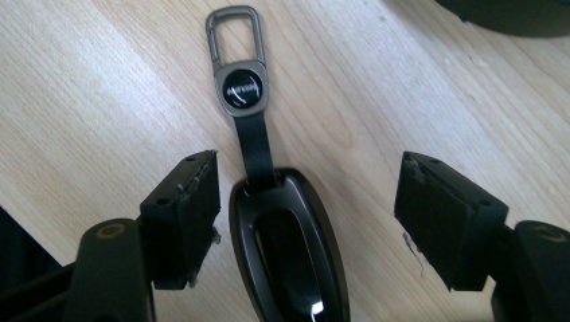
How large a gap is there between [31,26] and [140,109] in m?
0.054

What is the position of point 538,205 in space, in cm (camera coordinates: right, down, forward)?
(11.3, 2.0, 12.9)

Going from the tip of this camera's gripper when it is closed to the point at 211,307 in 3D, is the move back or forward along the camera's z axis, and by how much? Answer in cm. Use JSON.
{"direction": "forward", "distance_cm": 2.3}

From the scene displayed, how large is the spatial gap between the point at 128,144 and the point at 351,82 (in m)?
0.098

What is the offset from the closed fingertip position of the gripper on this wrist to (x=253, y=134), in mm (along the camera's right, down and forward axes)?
(-21, -17, 1)

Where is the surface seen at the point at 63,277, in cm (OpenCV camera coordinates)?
(-4.6, 2.5, 6.1)

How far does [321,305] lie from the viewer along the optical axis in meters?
0.112

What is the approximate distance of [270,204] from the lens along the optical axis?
11.0cm

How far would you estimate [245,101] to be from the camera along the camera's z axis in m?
0.113

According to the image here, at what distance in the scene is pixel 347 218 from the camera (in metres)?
0.130

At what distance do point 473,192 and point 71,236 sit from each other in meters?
0.155

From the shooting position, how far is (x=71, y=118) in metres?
0.123

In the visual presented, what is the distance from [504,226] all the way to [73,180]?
15.4cm

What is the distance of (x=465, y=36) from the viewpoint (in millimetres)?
119

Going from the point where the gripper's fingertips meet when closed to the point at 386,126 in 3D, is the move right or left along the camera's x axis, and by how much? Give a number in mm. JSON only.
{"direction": "right", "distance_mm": 34}

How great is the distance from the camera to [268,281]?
0.112 metres

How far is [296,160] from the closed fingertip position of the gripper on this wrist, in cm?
1.6

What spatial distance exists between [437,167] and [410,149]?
0.047 meters

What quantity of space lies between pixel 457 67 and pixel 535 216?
7.6 cm

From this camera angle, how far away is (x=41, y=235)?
13.0 cm

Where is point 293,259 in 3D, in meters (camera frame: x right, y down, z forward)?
(0.004, 0.038, 0.111)

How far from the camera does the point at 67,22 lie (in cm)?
11.8
